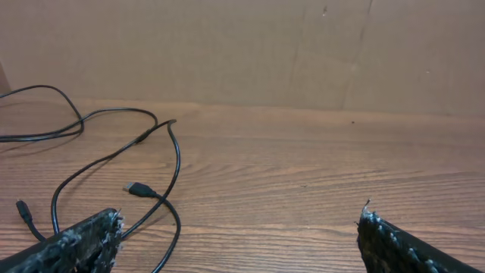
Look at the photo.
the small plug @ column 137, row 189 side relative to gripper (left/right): Left.
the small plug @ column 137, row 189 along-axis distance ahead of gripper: 196 millimetres.
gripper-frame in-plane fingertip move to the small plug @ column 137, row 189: Left 143 millimetres and down 137 millimetres.
